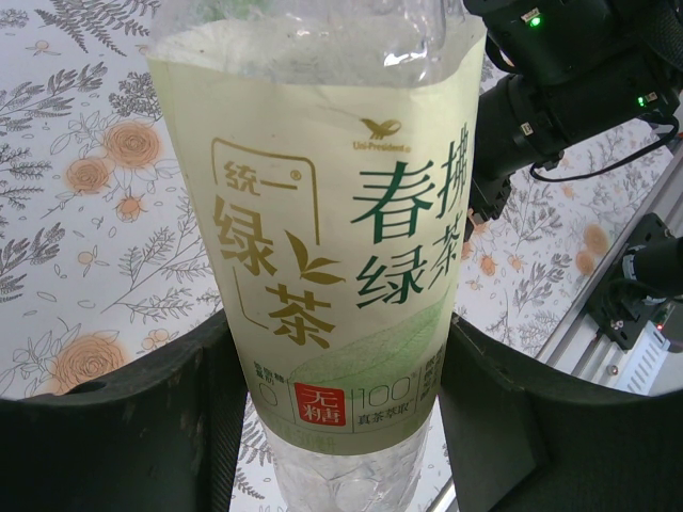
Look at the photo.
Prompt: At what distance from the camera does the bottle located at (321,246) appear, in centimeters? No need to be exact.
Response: It's roughly 8 cm from the lens.

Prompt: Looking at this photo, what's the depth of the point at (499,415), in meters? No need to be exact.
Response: Depth: 0.08 m.

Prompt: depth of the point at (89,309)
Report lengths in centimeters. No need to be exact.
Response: 29 cm, roughly.

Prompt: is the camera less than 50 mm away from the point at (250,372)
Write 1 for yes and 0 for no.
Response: 0

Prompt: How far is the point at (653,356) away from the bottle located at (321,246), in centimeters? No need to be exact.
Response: They're about 56 cm apart.

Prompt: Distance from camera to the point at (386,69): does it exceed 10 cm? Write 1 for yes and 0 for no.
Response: 0

